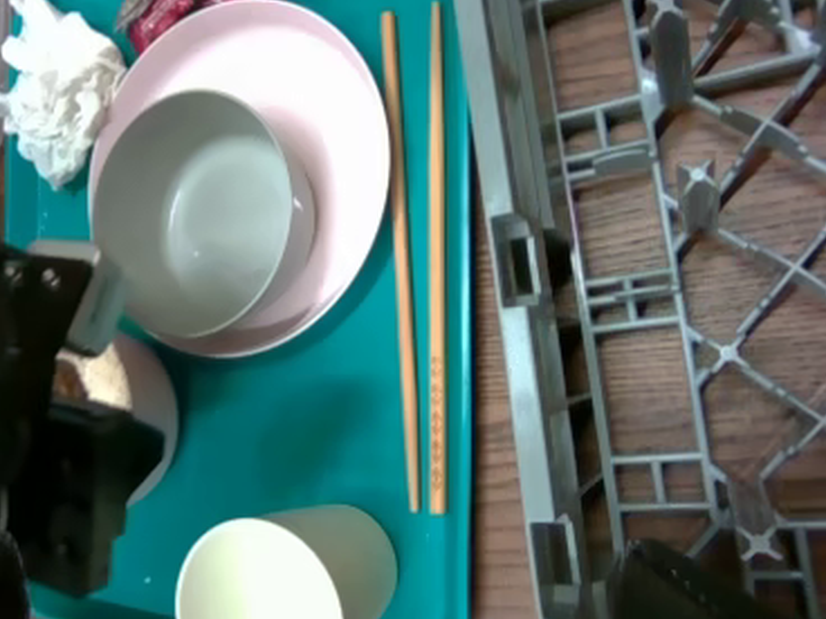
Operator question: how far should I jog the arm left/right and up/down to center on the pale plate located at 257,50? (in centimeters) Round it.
left: 3 cm, up: 4 cm
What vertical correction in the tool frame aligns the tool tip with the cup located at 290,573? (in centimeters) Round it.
down: 14 cm
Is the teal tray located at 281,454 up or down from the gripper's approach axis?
down
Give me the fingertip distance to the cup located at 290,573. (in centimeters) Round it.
21 cm
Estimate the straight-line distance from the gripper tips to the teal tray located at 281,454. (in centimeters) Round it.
28 cm
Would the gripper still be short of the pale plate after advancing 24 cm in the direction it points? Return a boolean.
true
